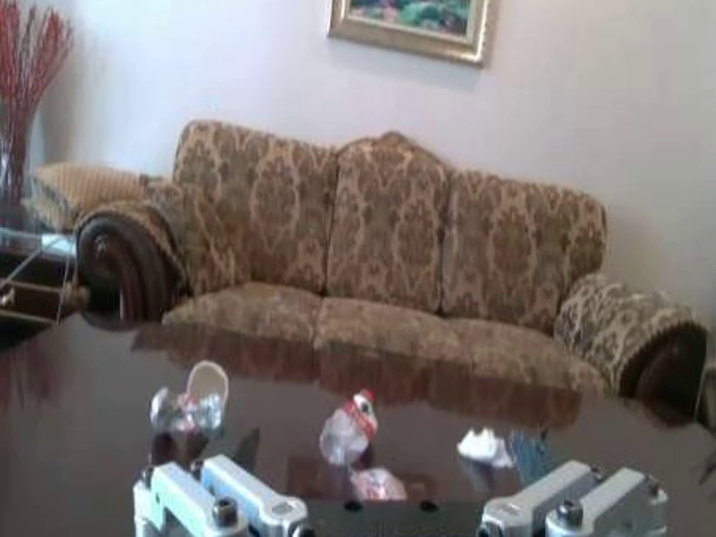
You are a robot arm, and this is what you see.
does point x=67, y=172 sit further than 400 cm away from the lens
No
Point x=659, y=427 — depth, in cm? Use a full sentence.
From where the picture was taken, point x=659, y=427 is about 138.4 cm away.
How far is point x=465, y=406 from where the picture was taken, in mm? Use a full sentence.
From where the picture was taken, point x=465, y=406 is about 1274 mm away.
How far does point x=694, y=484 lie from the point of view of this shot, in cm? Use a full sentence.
Measured from the camera, point x=694, y=484 is 109.9 cm away.
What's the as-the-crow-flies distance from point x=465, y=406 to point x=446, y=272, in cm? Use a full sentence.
The Euclidean distance from point x=465, y=406 to point x=446, y=272 measures 123.5 cm.
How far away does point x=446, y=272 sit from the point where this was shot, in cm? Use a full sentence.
From the viewpoint of this photo, point x=446, y=272 is 247.4 cm away.
